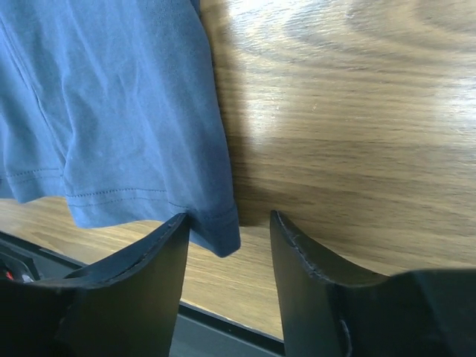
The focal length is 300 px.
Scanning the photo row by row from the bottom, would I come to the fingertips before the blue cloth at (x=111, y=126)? Yes.
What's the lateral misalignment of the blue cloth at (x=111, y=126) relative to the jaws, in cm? Left: 6.6 centimeters.
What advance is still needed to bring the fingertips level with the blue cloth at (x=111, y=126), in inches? ~1.9 inches.
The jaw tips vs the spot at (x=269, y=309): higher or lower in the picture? Higher.
